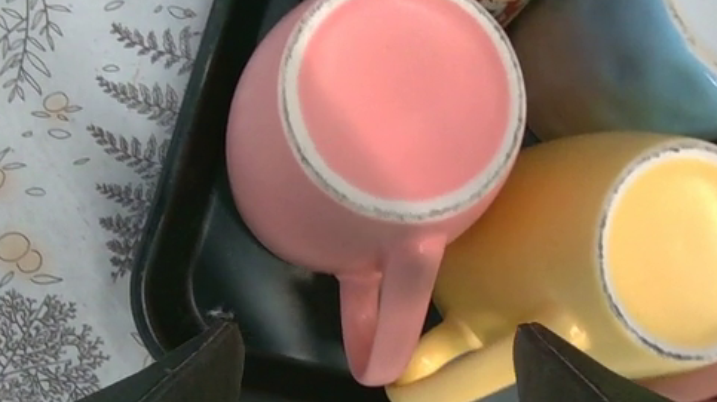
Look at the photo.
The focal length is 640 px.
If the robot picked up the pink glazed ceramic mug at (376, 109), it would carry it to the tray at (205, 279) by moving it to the left in the frame.
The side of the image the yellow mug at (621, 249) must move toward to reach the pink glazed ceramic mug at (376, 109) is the left.
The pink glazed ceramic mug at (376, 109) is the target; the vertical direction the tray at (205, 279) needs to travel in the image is up.
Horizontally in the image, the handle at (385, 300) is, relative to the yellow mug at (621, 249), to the left.
